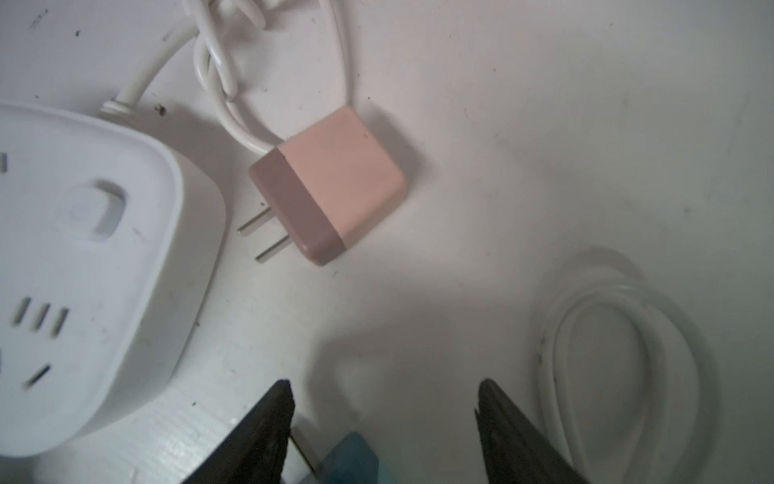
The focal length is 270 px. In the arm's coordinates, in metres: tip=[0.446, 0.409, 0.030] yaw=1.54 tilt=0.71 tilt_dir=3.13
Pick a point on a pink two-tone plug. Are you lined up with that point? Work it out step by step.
Pink two-tone plug: at (335, 184)
Spot straight below the gripper: (383, 381)
Offset right in the picture ≈ -0.016 m
Offset up in the picture ≈ 0.067 m
Picture right, in the arm's axes = (cos(yaw), sin(yaw)) = (cos(1.54), sin(1.54)) = (0.031, 1.000)
Picture up, in the arm's axes = (-sin(yaw), cos(yaw)) = (-1.000, 0.031)
Move = offset right × picture right + offset up × picture up = -0.016 × (0.031, 1.000) + 0.067 × (-1.000, 0.031) = (-0.067, -0.014) m
Target = tip + move = (0.446, 0.409) + (-0.067, -0.014) = (0.379, 0.395) m
Distance to move = √((-0.067)² + (-0.014)²) = 0.068 m
Lined up (within 0.02 m)? 0.068 ≥ 0.02, so no
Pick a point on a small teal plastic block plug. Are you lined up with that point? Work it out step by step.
Small teal plastic block plug: at (351, 458)
Spot straight below the gripper: (383, 381)
Offset right in the picture ≈ -0.011 m
Offset up in the picture ≈ -0.023 m
Picture right, in the arm's axes = (cos(yaw), sin(yaw)) = (cos(1.54), sin(1.54)) = (0.031, 1.000)
Picture up, in the arm's axes = (-sin(yaw), cos(yaw)) = (-1.000, 0.031)
Move = offset right × picture right + offset up × picture up = -0.011 × (0.031, 1.000) + (-0.023) × (-1.000, 0.031) = (0.023, -0.012) m
Target = tip + move = (0.446, 0.409) + (0.023, -0.012) = (0.469, 0.397) m
Distance to move = √(0.023² + (-0.012)²) = 0.026 m
Lined up (within 0.02 m)? 0.026 ≥ 0.02, so no
